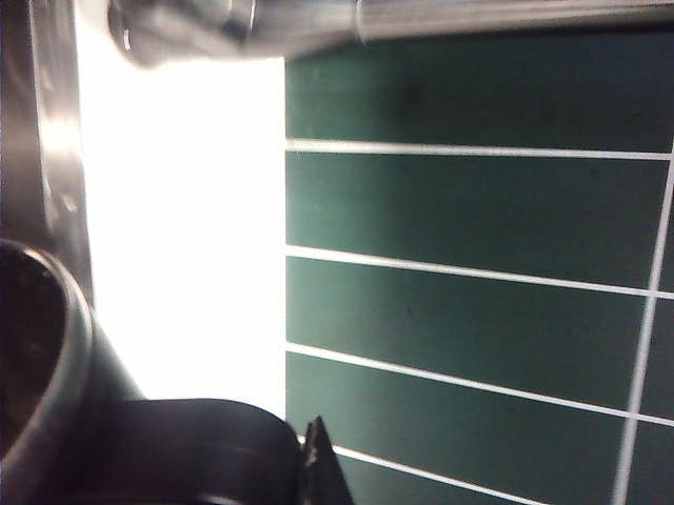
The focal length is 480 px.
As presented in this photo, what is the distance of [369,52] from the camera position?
0.311 m

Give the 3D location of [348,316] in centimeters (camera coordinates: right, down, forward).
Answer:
(0.4, 4.8, 34.9)

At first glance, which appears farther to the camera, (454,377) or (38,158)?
(454,377)

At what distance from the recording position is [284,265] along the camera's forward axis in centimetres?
36.3

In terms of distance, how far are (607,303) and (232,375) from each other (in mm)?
273

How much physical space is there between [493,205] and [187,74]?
222 mm

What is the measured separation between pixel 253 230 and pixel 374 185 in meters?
0.097

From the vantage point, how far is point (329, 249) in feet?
1.137

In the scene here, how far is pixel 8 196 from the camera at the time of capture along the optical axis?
24.1 centimetres

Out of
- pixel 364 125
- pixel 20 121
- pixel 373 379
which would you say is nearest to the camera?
pixel 20 121

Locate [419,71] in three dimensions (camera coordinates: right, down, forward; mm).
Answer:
(48, -113, 301)

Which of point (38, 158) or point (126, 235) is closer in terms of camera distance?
point (38, 158)

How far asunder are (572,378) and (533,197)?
0.115 metres

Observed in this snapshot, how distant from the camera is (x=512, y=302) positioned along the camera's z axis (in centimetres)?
30.5

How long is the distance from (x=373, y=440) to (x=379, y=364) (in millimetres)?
61

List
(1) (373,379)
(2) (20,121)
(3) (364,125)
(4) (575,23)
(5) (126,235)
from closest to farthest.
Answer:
1. (4) (575,23)
2. (2) (20,121)
3. (5) (126,235)
4. (3) (364,125)
5. (1) (373,379)

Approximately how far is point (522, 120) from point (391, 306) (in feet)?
0.480

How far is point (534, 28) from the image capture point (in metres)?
0.203

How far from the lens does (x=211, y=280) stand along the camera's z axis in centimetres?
37.2

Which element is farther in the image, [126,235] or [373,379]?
[373,379]

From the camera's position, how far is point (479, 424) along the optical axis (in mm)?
326

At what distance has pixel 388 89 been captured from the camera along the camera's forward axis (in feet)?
1.020

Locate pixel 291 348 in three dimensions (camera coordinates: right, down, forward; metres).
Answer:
(-0.040, 0.076, 0.372)
